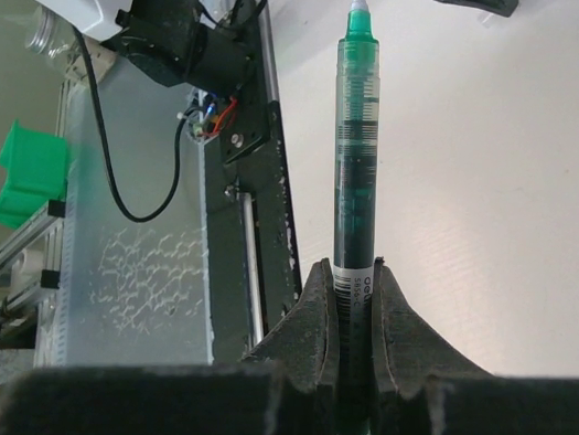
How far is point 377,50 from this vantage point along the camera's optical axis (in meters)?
0.103

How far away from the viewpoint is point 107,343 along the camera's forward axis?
0.637 metres

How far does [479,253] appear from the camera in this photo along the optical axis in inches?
11.74

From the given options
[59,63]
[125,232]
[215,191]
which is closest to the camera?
[215,191]

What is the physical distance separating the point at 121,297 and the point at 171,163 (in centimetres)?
18.0

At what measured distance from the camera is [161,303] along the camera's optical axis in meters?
0.562

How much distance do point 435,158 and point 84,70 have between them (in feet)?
2.223

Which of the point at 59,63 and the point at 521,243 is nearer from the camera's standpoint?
the point at 521,243

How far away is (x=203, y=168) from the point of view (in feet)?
1.842

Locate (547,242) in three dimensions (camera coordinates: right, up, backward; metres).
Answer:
(0.155, -0.015, -0.267)

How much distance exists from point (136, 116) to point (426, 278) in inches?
21.43

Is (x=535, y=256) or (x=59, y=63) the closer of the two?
(x=535, y=256)

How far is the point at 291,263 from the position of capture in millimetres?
426

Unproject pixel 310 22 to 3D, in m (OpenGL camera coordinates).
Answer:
(0.022, 0.198, -0.485)

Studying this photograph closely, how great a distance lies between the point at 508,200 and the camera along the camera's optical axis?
29.0cm

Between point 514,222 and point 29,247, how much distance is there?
2.797 feet

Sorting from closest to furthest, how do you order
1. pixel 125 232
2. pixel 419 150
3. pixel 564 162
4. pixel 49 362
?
pixel 564 162 < pixel 419 150 < pixel 125 232 < pixel 49 362

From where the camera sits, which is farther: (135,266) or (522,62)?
(135,266)

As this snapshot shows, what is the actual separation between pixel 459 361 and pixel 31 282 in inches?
33.77

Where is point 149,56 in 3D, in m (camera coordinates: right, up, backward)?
(-0.124, 0.144, -0.450)

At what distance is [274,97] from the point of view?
19.59 inches

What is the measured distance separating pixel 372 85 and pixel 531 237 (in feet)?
0.718

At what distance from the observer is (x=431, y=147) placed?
34.4 cm
